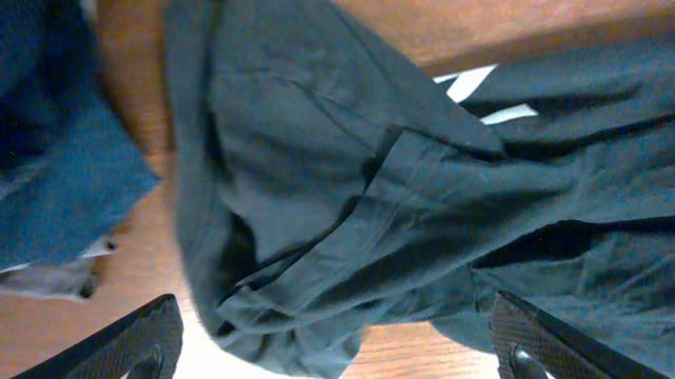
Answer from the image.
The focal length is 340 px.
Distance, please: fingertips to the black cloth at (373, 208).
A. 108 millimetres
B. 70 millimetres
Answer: A
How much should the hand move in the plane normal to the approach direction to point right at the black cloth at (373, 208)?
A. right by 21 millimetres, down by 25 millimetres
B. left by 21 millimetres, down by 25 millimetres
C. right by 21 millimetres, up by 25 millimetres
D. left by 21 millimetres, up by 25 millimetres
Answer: A
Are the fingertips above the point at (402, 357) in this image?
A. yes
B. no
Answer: A
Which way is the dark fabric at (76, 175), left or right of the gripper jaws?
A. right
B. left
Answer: B
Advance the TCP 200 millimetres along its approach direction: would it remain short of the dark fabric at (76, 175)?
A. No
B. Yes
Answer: A
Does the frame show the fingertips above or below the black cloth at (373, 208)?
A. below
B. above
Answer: A
